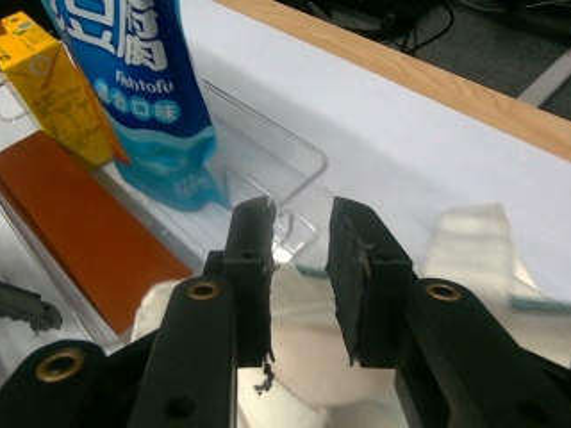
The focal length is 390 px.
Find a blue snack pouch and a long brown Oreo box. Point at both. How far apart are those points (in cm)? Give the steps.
Blue snack pouch: pixel (122, 34), depth: about 19.7 cm
Long brown Oreo box: pixel (116, 261), depth: about 21.2 cm
Gap in the image plane: about 11.8 cm
Depth gap = 21.2 - 19.7 = 1.5 cm
Straight-line distance = sqrt(gap in the image plane^2 + depth gap^2) = sqrt(11.8^2 + 1.5^2) = 11.9 cm
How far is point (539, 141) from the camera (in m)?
0.351
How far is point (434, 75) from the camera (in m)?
0.419
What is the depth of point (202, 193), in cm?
29.1
